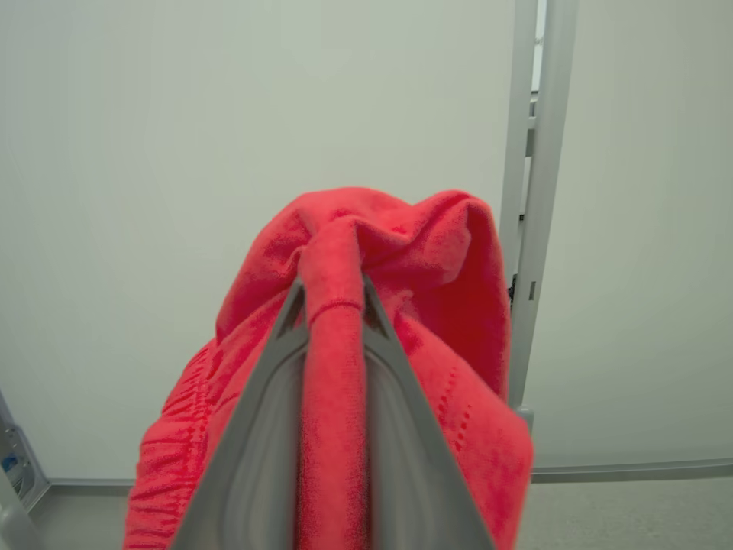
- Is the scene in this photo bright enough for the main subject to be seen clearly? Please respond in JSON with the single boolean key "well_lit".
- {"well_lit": true}
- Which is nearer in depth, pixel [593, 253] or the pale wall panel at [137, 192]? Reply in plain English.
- Comparing pixel [593, 253] and the pale wall panel at [137, 192], the smaller distance from the camera belongs to the pale wall panel at [137, 192].
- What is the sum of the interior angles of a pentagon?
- 540 degrees
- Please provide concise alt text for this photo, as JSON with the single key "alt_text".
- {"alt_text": "A grey gripper holding a bunched red fabric item in front of pale wall panels"}
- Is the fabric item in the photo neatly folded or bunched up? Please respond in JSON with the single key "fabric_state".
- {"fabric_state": "bunched up"}
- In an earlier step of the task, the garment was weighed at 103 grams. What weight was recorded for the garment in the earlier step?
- 103 grams
